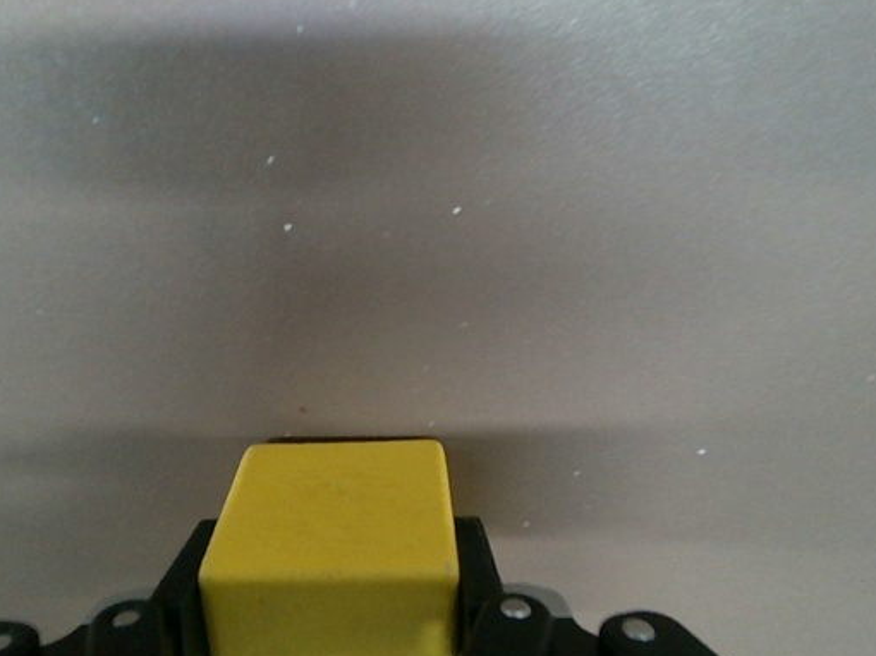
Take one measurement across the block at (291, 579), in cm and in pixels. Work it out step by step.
True span: about 4.9 cm
Edge pixels: (200, 579), (457, 579)
Span in pixels = 457 - 200 = 257 px
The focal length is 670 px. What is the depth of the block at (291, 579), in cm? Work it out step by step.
Depth = focal length * true span / span in pixels = 670 * 4.9 / 257 = 12.8 cm
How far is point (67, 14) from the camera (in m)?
0.142
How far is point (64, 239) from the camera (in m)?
0.159
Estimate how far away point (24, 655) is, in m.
0.104
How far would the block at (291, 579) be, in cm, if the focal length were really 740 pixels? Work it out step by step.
Depth = focal length * true span / span in pixels = 740 * 4.9 / 257 = 14.1 cm
